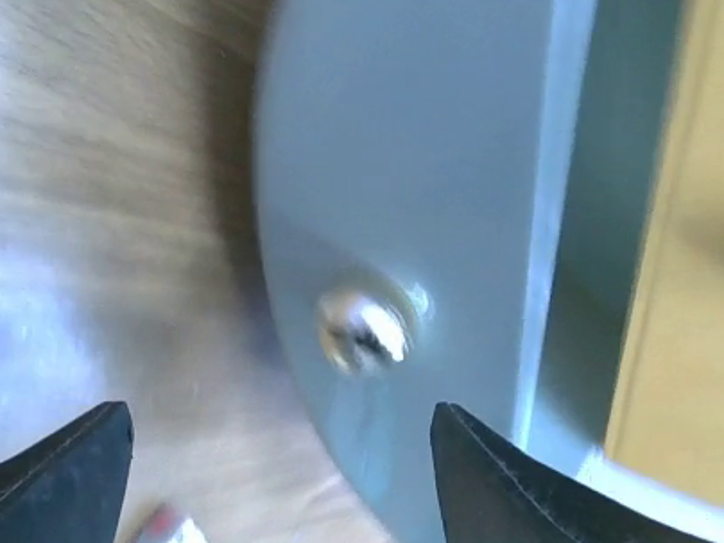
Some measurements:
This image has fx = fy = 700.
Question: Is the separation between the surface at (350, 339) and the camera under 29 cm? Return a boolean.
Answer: True

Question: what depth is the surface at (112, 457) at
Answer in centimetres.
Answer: 13.0 cm.

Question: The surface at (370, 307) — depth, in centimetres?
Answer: 16.0 cm.

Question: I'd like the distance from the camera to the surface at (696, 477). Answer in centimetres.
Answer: 24.5 cm.

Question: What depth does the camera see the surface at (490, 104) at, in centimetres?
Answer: 13.2 cm.

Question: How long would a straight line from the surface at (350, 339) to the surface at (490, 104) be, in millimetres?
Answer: 62 mm.

